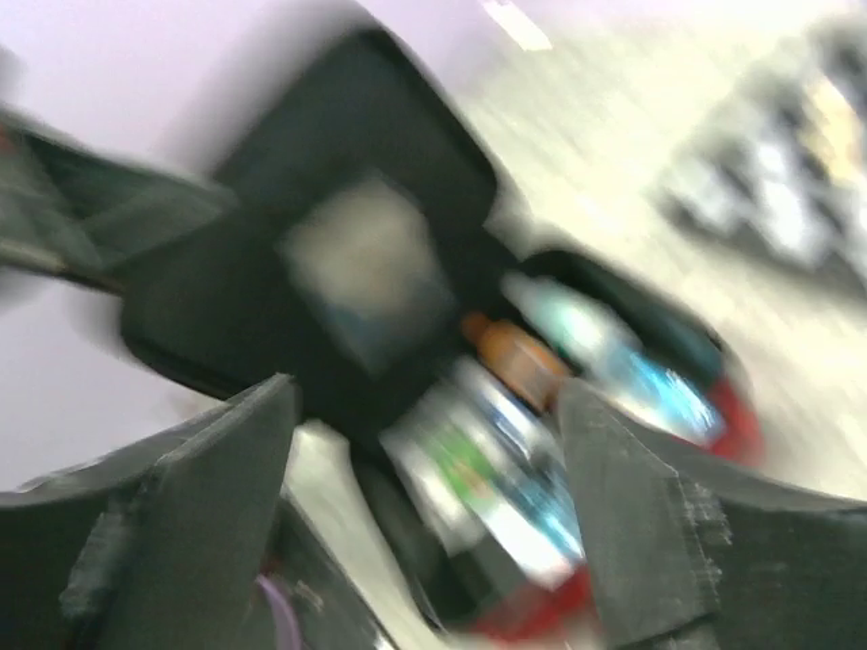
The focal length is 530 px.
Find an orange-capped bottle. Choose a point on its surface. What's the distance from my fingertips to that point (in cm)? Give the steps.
Where the fingertips would meet: pixel (424, 388), depth ~ 14.9 cm
Orange-capped bottle: pixel (512, 355), depth ~ 42.5 cm
Forward = object depth - fingertip depth = 42.5 - 14.9 = 27.6 cm
Right of the fingertips ~ 6.0 cm
Down from the fingertips ~ 0.8 cm
Total distance = sqrt(forward**2 + right**2 + down**2) = sqrt(27.6**2 + 6.0**2 + 0.8**2) = 28.3 cm
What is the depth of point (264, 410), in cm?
12.3
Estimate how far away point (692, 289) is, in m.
0.42
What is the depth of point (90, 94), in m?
0.57
